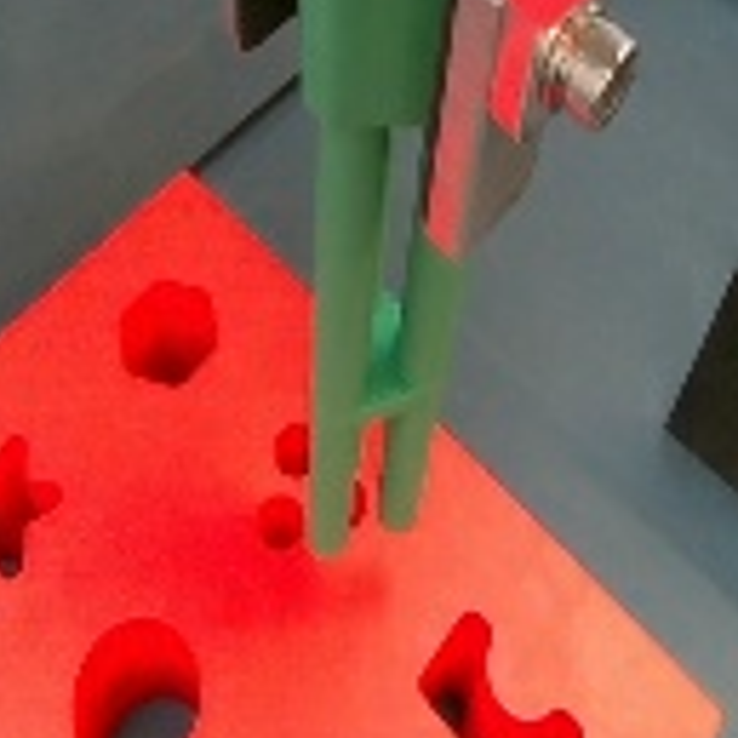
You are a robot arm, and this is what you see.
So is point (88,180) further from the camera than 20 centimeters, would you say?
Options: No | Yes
Yes
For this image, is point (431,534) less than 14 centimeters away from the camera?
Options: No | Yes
No
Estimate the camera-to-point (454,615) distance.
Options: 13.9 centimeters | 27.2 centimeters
27.2 centimeters
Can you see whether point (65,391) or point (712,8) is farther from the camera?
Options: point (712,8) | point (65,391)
point (712,8)
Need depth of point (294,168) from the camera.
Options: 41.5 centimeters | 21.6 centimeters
41.5 centimeters
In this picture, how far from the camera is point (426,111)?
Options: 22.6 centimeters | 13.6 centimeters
13.6 centimeters
